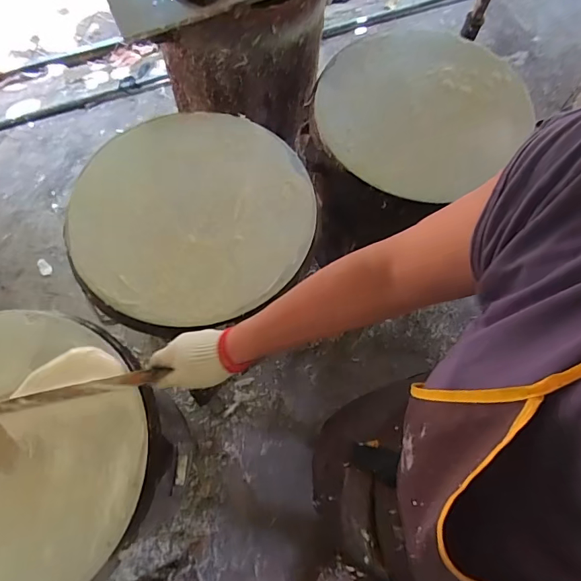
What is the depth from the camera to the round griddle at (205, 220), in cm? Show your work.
Edges: (65, 220), (316, 220)
Real size parallel to the image plane ≈ 39.8 cm
Size in the image = 316 − 65 = 251 px
Focal length ≈ 440 px
Distance from the camera = focal length × real size / size in the image = 440 × 39.8 / 251 = 69.8 cm
